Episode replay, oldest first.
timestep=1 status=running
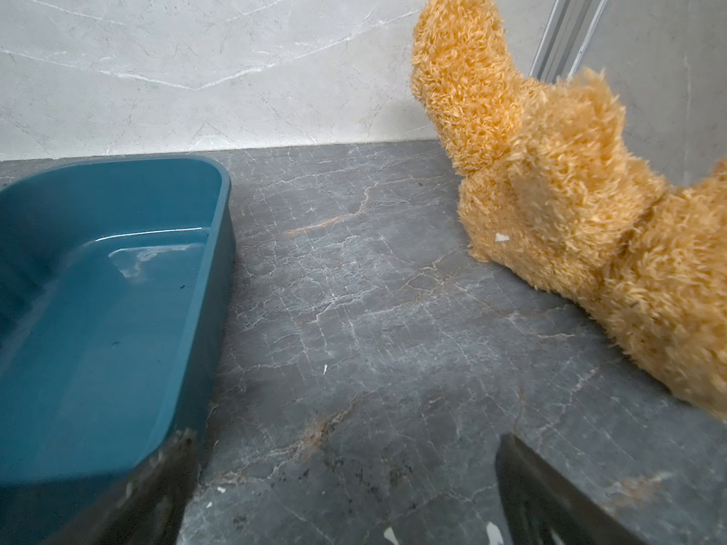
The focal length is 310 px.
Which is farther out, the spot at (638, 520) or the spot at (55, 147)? the spot at (55, 147)
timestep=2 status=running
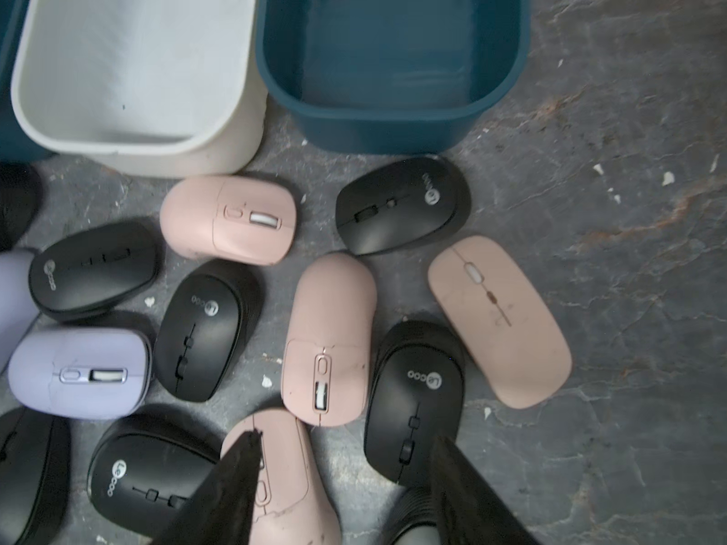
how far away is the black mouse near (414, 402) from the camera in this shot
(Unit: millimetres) 191 mm
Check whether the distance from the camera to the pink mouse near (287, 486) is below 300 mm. yep
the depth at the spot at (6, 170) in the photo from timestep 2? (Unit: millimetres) 235 mm
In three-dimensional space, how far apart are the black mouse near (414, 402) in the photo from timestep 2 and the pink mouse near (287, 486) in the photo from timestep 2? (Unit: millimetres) 91 mm
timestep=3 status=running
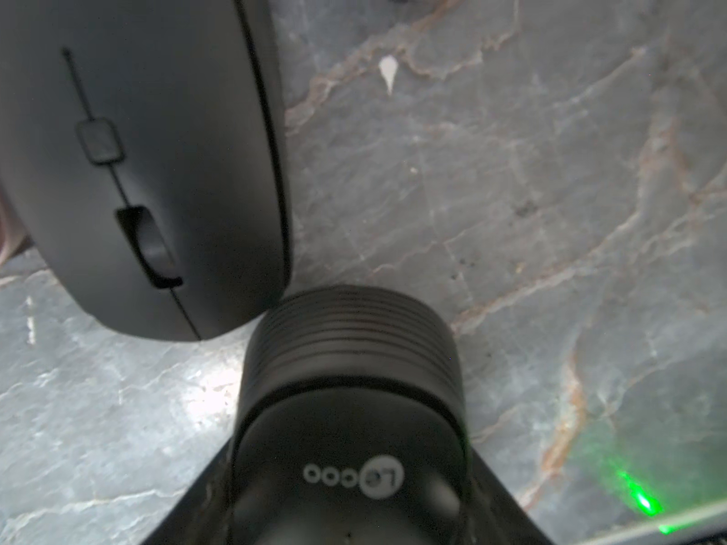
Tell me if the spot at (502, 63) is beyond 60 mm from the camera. yep
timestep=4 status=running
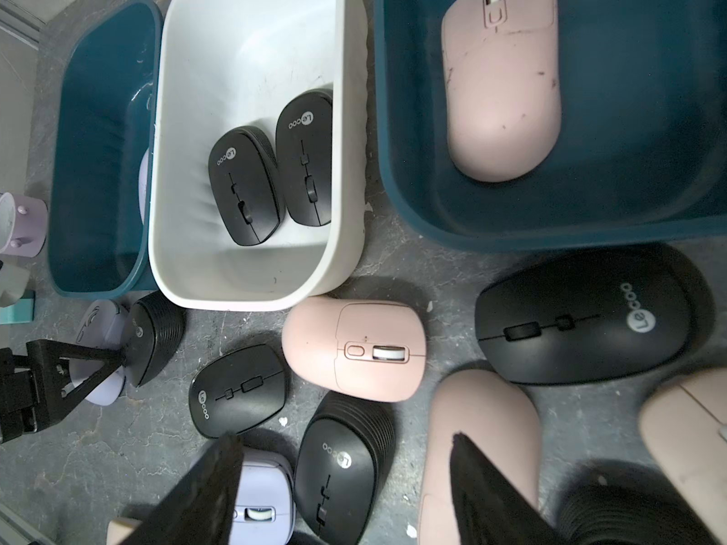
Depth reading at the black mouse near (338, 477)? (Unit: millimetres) 188 mm
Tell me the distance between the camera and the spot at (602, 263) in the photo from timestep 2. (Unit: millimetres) 228 mm
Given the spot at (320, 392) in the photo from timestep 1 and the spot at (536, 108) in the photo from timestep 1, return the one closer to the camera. the spot at (536, 108) in the photo from timestep 1
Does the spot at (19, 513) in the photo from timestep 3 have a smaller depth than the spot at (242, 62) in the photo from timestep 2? yep
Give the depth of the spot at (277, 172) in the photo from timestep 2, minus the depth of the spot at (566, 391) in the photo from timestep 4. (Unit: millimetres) 73 mm
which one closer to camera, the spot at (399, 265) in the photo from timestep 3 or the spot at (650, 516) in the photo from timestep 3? the spot at (399, 265) in the photo from timestep 3
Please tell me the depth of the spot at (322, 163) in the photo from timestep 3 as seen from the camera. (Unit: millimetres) 80 mm
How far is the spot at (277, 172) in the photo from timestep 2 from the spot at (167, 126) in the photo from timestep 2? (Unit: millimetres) 103 mm
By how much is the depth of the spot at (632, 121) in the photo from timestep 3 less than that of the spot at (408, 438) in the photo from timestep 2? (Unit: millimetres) 109 mm
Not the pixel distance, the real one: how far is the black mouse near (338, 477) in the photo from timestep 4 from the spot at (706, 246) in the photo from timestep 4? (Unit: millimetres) 225 mm
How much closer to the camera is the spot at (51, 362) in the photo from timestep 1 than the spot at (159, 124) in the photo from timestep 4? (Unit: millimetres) 40 mm
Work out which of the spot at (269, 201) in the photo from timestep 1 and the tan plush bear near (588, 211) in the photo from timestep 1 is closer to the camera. the tan plush bear near (588, 211) in the photo from timestep 1
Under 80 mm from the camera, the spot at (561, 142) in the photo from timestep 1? nope
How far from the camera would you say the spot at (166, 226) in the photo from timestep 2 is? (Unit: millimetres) 216 mm
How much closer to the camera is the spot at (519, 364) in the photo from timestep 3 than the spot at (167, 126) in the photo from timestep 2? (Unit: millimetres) 155 mm
